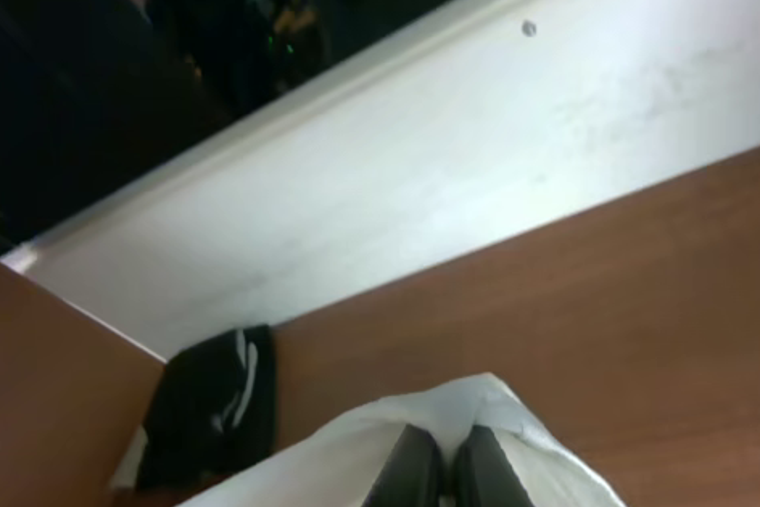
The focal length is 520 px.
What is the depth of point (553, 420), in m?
0.66
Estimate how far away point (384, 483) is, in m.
0.07
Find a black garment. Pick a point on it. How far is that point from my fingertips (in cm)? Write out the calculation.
Where the fingertips would meet: at (443, 439), depth ≈ 9.5 cm
Black garment: at (211, 417), depth ≈ 89.5 cm
Ahead = object depth - fingertip depth = 89.5 - 9.5 = 80.0 cm
Right of the fingertips ≈ -40.1 cm
Down from the fingertips ≈ 25.8 cm
Straight-line distance = √(ahead² + right² + down²) = √(80.0² + (-40.1)² + 25.8²) = 93.1 cm
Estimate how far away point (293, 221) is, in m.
0.91
